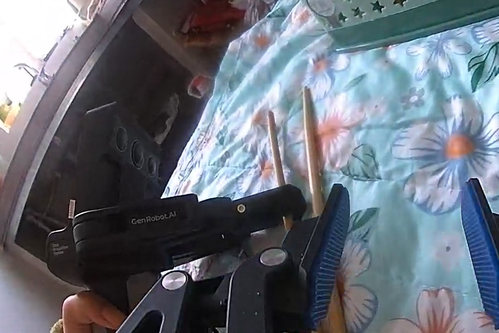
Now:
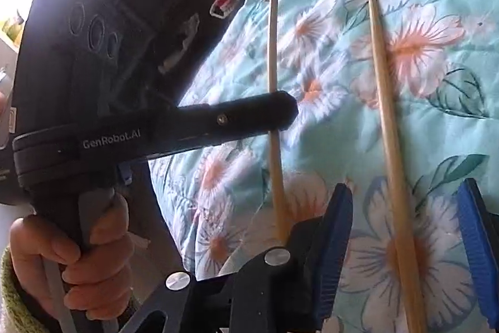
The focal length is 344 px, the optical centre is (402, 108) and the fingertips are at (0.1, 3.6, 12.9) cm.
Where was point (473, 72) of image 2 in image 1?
[370, 146]
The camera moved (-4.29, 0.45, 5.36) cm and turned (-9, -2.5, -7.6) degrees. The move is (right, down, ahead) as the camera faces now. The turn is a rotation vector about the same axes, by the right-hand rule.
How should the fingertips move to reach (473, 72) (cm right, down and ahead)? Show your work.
Same point in image 1: (370, 146)
Lens distortion: small
Corrected for the turn = (370, 146) rotated by (9, 2.5, 7.6) degrees = (384, 88)
Disparity in x = 384 - 473 = -89 px
Pixels from centre = 384 - 402 = -18 px
Depth = (focal length * move right - pixels from centre * move ahead) / disparity = (344 * (-4.29) - (-18) * 5.36) / (-89) = (-1475.76 - (-96.48)) / (-89) = -1379.28 / (-89) = 15.5 cm
Right of the camera = (x - centre x) * depth / focal length = (473 - 402) * 15.5 / 344 = 3.2 cm
Down from the camera = (y - centre y) * depth / focal length = (72 - 108) * 15.5 / 344 = -1.6 cm
From the fingertips = (right, down, depth) - fingertips = (3.2, -1.6, 15.5) - (0.1, 3.6, 12.9) = (3.1, -5.2, 2.6) cm
Between the fingers? no
